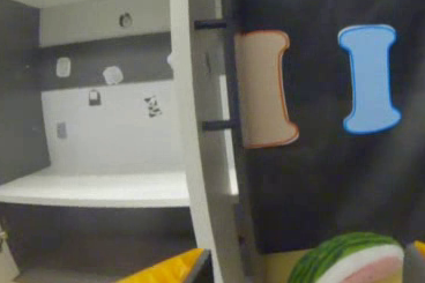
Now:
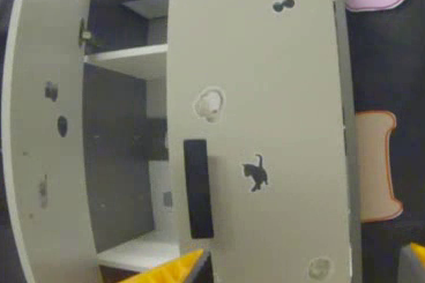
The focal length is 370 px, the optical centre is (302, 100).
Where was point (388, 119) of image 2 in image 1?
[281, 39]
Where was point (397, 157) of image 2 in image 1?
[290, 79]
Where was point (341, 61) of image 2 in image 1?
out of view
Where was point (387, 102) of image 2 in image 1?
[279, 21]
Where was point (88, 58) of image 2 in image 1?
out of view
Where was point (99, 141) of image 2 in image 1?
out of view
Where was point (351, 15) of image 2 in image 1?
out of view
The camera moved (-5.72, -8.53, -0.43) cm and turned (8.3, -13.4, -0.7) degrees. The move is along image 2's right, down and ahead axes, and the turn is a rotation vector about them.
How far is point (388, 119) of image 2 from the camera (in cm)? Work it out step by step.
Same point in image 1: (281, 39)
Lens distortion: too large to triangulate
Depth: about 91.5 cm
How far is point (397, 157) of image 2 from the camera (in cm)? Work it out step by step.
Same point in image 1: (290, 79)
Lens distortion: too large to triangulate
Depth: about 90.7 cm
